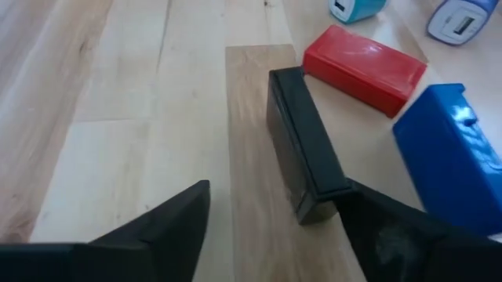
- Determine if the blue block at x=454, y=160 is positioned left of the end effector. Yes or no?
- No
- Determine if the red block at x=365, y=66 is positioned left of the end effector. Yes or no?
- No
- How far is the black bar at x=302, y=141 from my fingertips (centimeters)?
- Roughly 2.8 centimeters
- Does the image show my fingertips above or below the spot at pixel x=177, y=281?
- Above
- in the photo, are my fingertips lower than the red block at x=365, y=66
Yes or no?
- Yes
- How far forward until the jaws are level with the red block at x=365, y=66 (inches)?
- Roughly 2.0 inches
